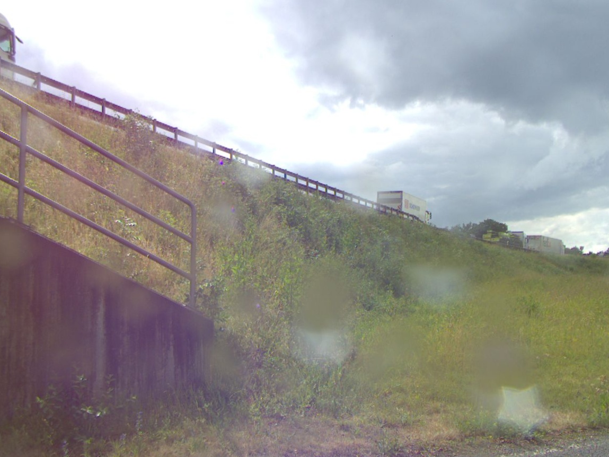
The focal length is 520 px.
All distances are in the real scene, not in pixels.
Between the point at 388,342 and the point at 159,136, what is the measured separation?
9.18 meters

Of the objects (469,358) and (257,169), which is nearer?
(469,358)

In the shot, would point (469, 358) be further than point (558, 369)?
Yes

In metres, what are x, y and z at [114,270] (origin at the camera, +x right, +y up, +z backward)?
(-2.38, -0.50, -6.29)

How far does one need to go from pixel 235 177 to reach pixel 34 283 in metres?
14.0

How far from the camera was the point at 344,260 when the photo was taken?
15658 millimetres

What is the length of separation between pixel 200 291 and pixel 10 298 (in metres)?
2.51

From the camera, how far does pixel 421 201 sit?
56775 mm

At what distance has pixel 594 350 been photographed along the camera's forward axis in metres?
9.36

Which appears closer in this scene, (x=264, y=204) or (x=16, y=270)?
(x=16, y=270)

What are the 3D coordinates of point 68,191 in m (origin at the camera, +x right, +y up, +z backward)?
(-3.76, 0.58, -7.98)

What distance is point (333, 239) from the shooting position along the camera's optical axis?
2069 centimetres

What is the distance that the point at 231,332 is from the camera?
692cm

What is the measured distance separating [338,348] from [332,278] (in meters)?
5.45

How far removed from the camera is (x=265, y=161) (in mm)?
28644

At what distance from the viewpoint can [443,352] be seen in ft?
28.7

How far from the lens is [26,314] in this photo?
472 centimetres

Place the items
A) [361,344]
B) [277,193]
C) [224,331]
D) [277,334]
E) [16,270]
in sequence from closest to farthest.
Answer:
1. [16,270]
2. [224,331]
3. [277,334]
4. [361,344]
5. [277,193]

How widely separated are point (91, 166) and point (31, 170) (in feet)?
5.77

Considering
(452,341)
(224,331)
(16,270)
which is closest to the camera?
(16,270)

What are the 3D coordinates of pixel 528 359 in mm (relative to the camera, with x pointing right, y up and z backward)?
(3471, -1987, -8536)

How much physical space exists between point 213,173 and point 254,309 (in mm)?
10458

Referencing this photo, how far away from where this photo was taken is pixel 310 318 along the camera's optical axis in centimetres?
919
